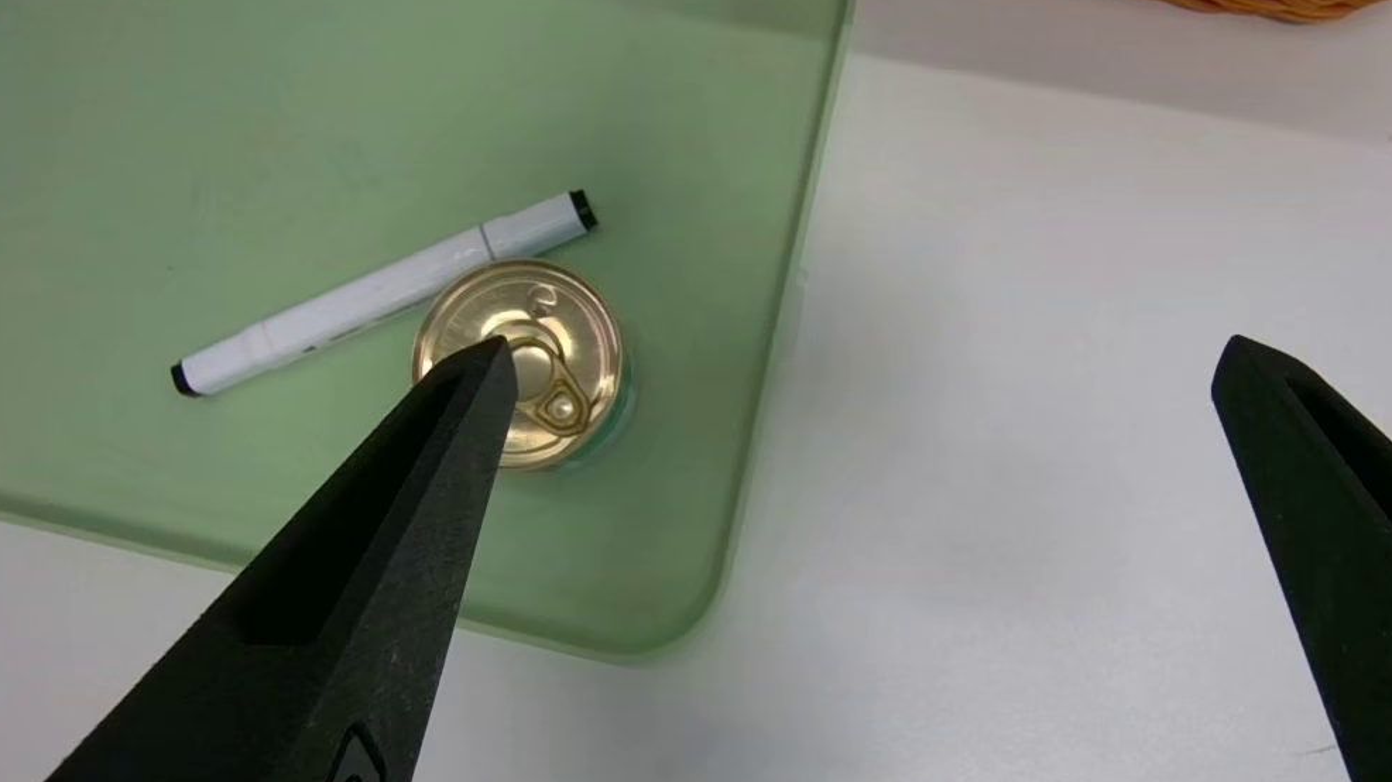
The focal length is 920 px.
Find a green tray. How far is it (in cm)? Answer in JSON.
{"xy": [219, 88], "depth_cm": 33.9}
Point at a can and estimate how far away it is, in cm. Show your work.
Pixel: (521, 299)
Opposite edges: (455, 285), (606, 437)
Apparent span = sqrt((606 - 455)**2 + (437 - 285)**2) = 214 px
Real span ~ 6.8 cm
Depth = focal length * real span / apparent span = 920 * 6.8 / 214 = 29.2 cm
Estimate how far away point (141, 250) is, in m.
0.329
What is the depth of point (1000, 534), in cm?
30.2
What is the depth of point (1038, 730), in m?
0.291
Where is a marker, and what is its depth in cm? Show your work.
Pixel: (352, 307)
Opposite edges: (174, 384), (587, 205)
Apparent span = sqrt((587 - 174)**2 + (384 - 205)**2) = 450 px
Real span ~ 15.2 cm
Depth = focal length * real span / apparent span = 920 * 15.2 / 450 = 31.1 cm
